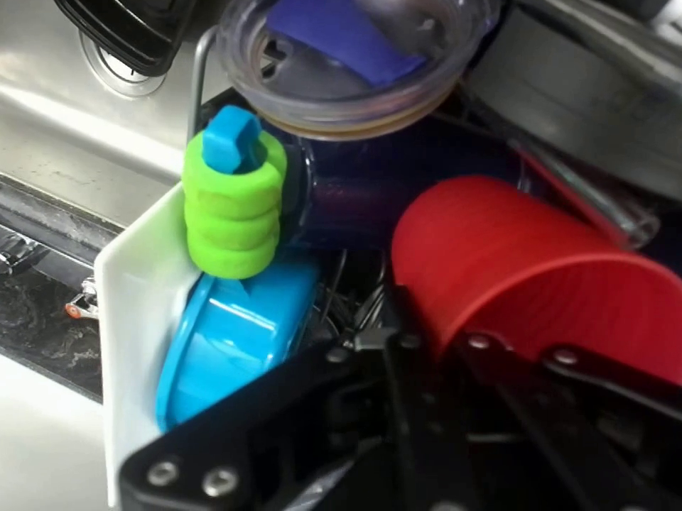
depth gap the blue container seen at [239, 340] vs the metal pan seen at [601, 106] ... 8.6 centimetres.
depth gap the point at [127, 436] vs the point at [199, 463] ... 12.7 centimetres.
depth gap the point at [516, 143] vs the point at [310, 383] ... 5.0 centimetres.
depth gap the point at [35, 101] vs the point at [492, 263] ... 50.8 centimetres.
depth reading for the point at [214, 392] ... 21.5 centimetres.
